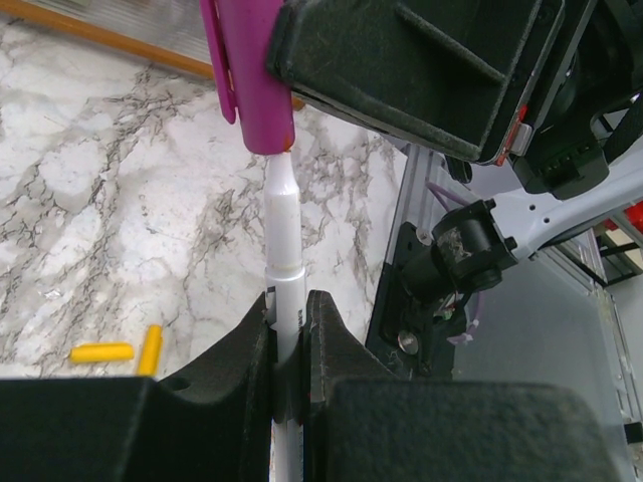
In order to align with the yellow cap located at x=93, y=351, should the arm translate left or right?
Left
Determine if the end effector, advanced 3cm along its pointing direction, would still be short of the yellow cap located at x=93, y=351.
Yep
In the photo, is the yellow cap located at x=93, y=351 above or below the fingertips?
Below
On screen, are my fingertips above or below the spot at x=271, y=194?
Below
